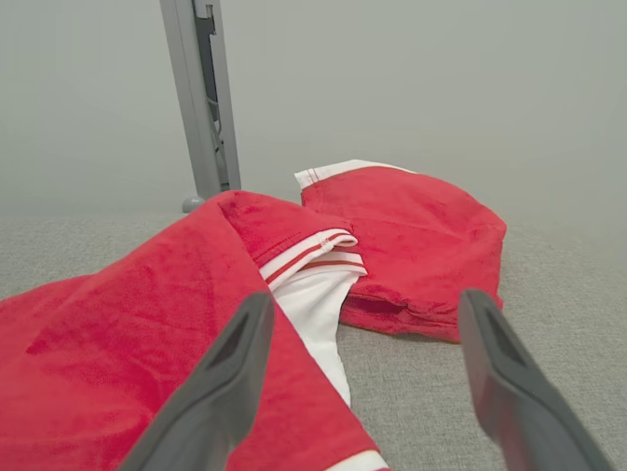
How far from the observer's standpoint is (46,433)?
0.639ft

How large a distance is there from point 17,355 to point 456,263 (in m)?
0.242

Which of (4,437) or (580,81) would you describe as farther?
(580,81)

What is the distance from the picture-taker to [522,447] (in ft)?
0.224

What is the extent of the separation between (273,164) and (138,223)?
1.021 feet

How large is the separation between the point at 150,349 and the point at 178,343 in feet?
0.045

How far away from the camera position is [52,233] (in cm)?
42.0

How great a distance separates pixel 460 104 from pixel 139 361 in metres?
0.575

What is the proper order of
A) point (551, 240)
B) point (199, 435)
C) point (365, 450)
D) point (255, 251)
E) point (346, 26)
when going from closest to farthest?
point (199, 435)
point (365, 450)
point (255, 251)
point (551, 240)
point (346, 26)

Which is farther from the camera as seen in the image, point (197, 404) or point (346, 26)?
point (346, 26)

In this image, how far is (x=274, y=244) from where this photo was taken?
27.9cm

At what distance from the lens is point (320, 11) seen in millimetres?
589

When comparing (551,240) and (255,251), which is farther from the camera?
(551,240)

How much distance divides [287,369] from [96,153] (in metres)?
0.595

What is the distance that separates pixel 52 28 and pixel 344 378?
0.587 metres

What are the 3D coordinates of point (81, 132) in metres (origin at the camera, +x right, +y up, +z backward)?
(-0.321, 0.143, -0.669)

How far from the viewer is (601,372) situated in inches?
10.12

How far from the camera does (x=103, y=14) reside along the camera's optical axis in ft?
1.922

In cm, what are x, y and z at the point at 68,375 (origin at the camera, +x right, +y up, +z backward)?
(-11.1, -6.4, -22.1)

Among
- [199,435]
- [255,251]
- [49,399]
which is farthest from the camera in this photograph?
[255,251]

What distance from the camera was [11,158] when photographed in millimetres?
685

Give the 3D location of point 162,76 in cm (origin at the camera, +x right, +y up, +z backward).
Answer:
(-20.0, 21.1, -62.9)

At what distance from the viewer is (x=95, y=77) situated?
62.8cm
